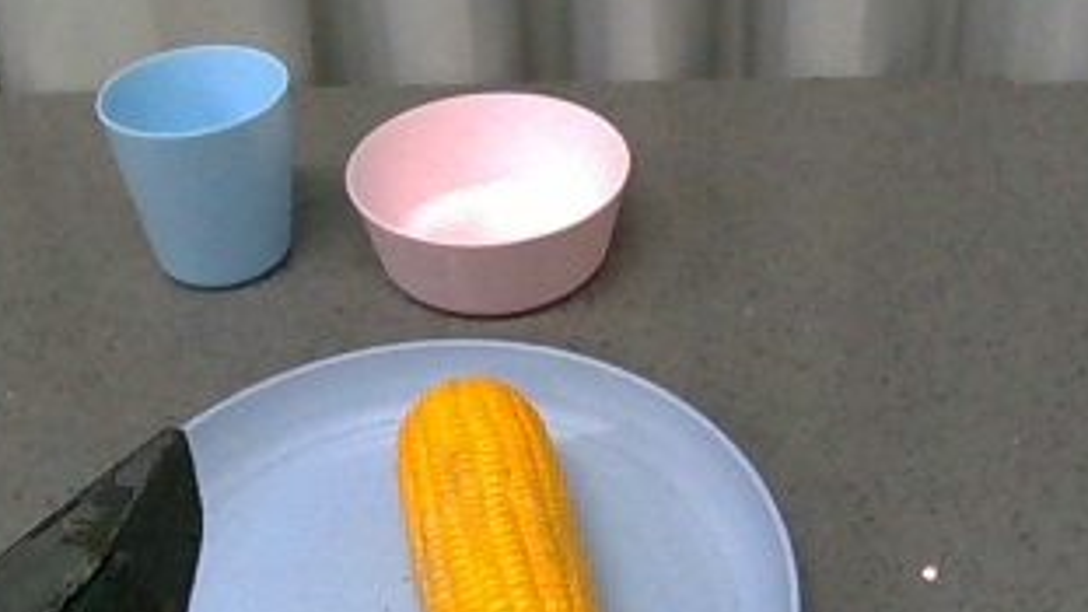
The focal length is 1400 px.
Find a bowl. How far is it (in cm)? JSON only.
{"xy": [488, 190], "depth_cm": 63.9}
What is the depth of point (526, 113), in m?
0.644
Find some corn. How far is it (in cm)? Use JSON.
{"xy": [502, 571], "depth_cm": 38.9}
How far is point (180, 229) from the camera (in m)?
0.568
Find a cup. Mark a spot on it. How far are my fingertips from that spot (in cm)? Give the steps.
Where the fingertips would meet: pixel (733, 466), depth ≈ 10.0 cm
Cup: pixel (215, 138), depth ≈ 54.6 cm
Forward = object depth - fingertip depth = 54.6 - 10.0 = 44.6 cm
Right of the fingertips ≈ -16.8 cm
Down from the fingertips ≈ -2.8 cm
Total distance = √(forward² + right² + down²) = √(44.6² + (-16.8)² + (-2.8)²) = 47.7 cm
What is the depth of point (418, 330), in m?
0.562
